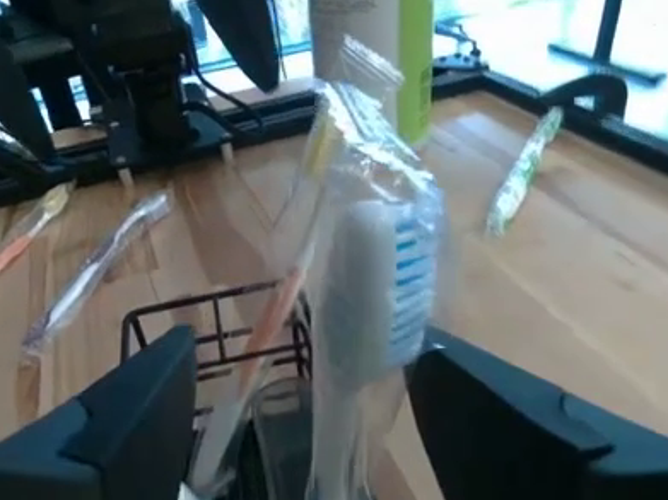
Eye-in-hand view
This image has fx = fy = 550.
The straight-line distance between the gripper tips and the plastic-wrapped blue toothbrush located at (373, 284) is 21 mm.
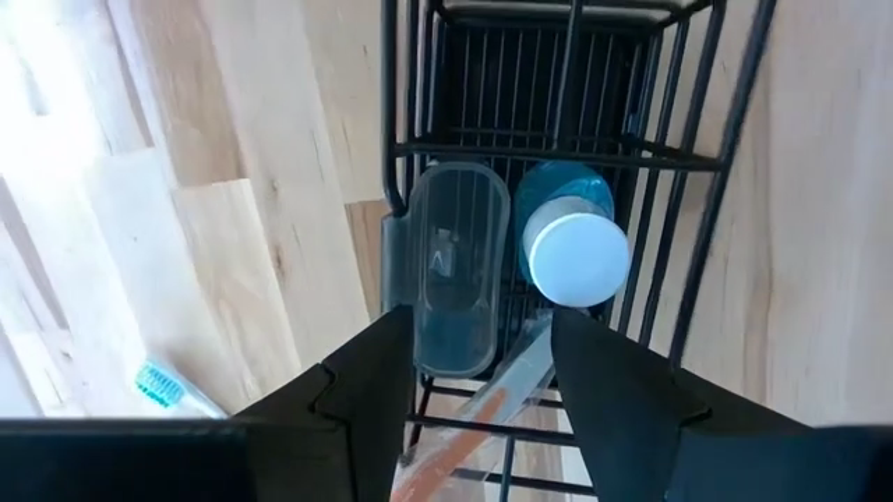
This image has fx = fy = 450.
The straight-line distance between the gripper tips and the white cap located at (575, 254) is 28 mm.
